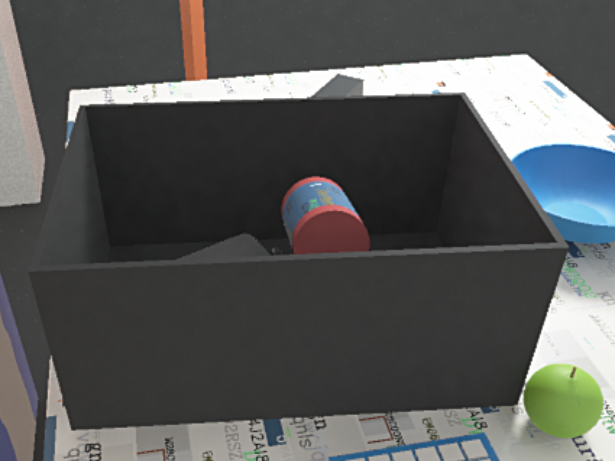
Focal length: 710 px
The range from the camera to the bottle near 321,218 is 59.0 cm.
The distance between the lens and the bowl near 594,191 is 88.2 cm.
Depth comparison of the surface at 227,153 and the surface at 421,282: the farther is the surface at 227,153.
The surface at 418,223 is at a depth of 81.1 cm.
